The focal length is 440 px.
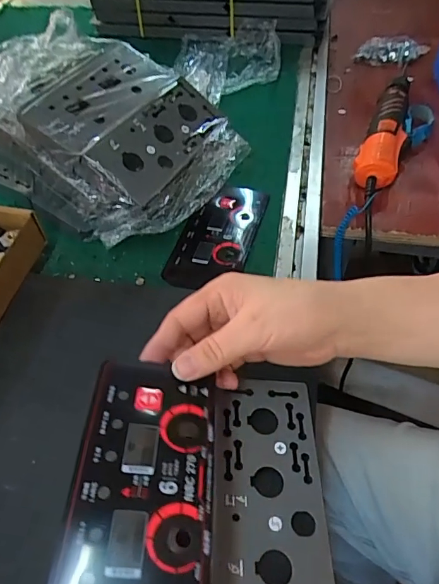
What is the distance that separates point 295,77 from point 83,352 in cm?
54.9

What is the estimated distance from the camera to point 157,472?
0.741ft

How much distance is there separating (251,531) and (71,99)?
1.349 feet

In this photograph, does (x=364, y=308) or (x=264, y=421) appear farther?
(x=264, y=421)

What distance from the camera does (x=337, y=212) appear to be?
534 millimetres

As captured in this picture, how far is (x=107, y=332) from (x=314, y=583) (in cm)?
24.8

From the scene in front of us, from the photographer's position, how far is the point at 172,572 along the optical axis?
7.62 inches

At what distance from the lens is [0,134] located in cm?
44.4

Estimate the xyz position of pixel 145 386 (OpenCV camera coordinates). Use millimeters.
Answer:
(-45, 58, 265)

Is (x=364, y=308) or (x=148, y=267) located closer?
(x=364, y=308)

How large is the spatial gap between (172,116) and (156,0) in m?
0.409

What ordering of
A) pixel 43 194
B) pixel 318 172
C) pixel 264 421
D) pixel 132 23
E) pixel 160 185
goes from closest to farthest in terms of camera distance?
pixel 264 421, pixel 160 185, pixel 43 194, pixel 318 172, pixel 132 23

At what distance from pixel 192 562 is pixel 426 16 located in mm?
1072

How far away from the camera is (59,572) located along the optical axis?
195mm

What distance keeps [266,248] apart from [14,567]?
0.339 metres

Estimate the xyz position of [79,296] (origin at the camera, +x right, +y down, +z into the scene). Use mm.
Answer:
(-132, 5, 416)

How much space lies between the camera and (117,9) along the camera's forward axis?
0.771 meters

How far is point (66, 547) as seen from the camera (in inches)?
7.89

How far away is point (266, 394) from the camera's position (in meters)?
0.319

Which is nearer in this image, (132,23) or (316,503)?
(316,503)

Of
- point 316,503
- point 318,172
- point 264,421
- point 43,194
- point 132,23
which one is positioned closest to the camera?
point 316,503

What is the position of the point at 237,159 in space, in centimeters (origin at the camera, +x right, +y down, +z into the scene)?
(1.8, -12.8, 44.7)

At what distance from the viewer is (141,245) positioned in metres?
0.464
